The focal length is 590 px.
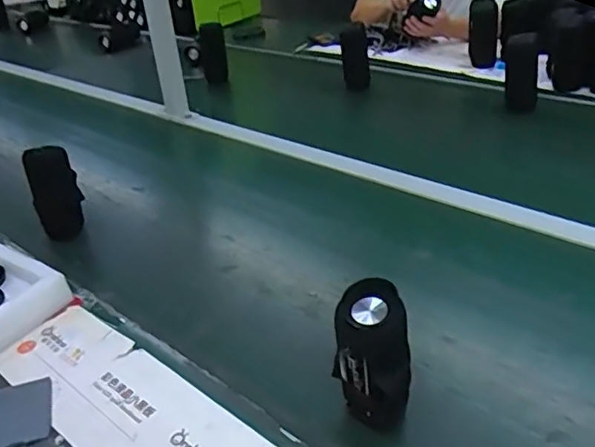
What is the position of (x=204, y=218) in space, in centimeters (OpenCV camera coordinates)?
(-16.9, -0.9, 106.6)

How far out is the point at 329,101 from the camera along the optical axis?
1836mm

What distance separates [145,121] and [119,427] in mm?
945

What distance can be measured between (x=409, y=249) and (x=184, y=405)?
0.393 m

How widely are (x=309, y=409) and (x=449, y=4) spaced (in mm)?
1599

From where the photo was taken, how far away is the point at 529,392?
2.025 ft

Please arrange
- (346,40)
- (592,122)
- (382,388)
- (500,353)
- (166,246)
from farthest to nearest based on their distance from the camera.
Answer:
(346,40) → (592,122) → (166,246) → (500,353) → (382,388)

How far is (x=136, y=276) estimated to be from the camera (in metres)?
0.936

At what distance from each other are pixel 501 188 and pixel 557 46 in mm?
354

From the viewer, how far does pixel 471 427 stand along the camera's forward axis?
1.934 feet

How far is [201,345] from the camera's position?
725 mm

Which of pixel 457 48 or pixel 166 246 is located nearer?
pixel 166 246

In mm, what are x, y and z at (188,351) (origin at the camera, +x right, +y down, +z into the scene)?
(-131, 154, 704)

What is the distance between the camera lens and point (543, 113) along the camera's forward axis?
1.388m

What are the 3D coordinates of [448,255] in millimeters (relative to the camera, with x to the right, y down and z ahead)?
(214, 45, 829)

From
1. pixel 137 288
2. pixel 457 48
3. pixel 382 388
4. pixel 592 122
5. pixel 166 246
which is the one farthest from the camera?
pixel 457 48

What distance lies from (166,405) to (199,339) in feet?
0.409

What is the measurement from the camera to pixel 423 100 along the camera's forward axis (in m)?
1.539

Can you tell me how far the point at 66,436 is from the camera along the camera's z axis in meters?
0.606

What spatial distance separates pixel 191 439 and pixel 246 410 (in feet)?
0.200

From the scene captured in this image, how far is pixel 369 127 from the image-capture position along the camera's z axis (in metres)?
1.583

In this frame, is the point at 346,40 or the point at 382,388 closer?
the point at 382,388

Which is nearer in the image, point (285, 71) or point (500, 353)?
point (500, 353)
